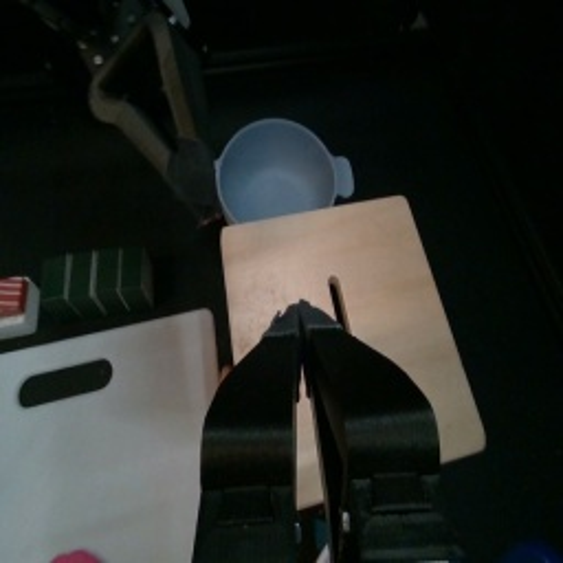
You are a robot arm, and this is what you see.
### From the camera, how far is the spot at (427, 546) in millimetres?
about 63 mm

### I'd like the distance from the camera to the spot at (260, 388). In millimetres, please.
about 83 mm

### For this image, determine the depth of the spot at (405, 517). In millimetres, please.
about 67 mm

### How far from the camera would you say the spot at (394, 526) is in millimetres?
about 66 mm

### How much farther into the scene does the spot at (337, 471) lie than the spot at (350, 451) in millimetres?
about 32 mm

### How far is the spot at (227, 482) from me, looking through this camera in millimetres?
about 71 mm

